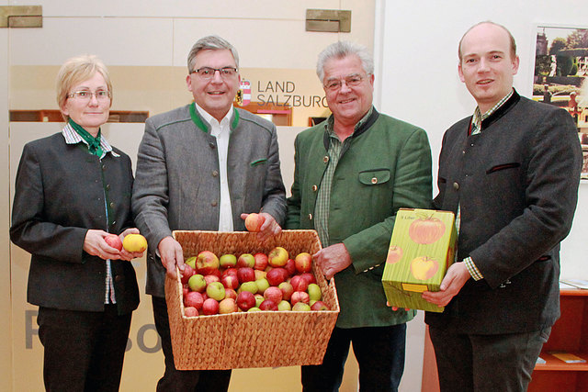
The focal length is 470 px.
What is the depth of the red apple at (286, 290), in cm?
169.7
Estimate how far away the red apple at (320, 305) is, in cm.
161.5
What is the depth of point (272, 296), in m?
1.658
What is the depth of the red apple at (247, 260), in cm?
178.2
